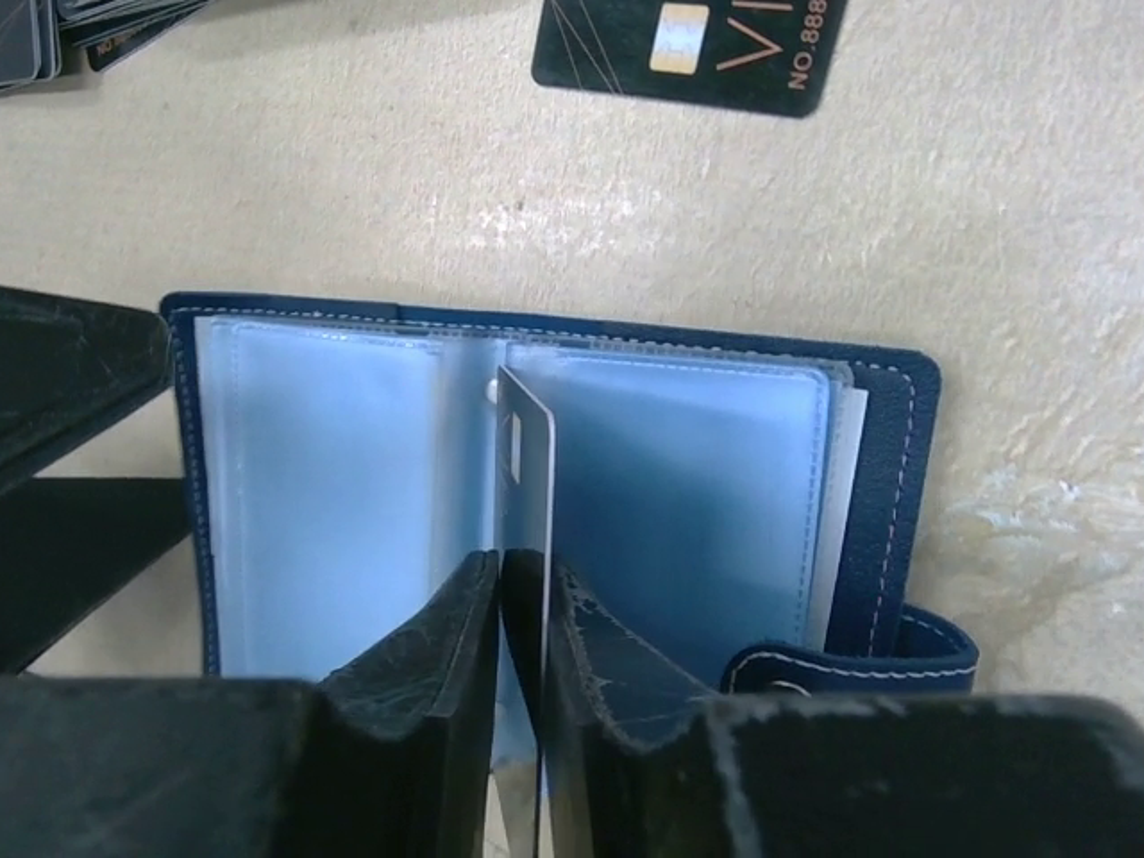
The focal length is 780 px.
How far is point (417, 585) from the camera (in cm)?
16.4
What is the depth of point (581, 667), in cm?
8.7
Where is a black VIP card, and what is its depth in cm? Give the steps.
Location: (728, 52)
Edge pixels: (535, 58), (828, 58)
Span in pixels = 828 - 535 = 293 px
Physical span ~ 5.3 cm
Depth = focal length * physical span / span in pixels = 780 * 5.3 / 293 = 14.1 cm
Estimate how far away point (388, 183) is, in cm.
16.7
